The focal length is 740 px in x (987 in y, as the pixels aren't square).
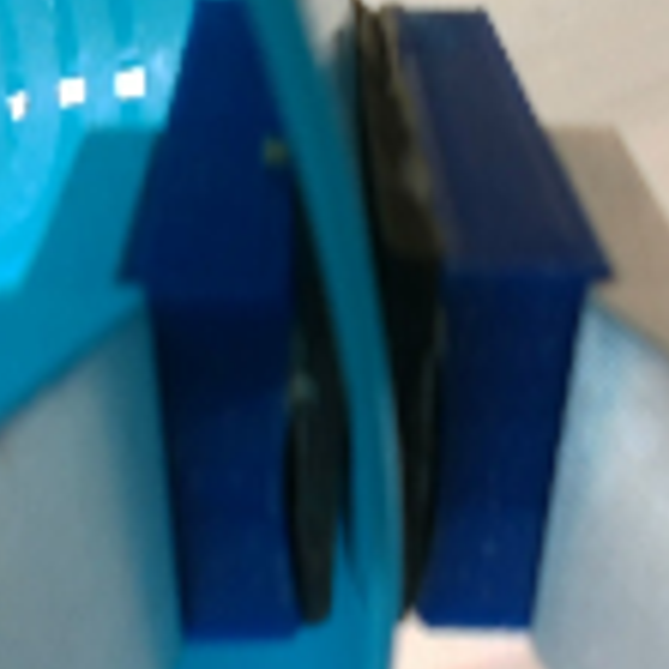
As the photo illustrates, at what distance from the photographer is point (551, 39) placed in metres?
0.23

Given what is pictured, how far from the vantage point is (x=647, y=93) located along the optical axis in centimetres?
23.6

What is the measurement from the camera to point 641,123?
0.24 m

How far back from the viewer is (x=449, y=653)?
1.168ft

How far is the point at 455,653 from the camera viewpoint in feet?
1.17
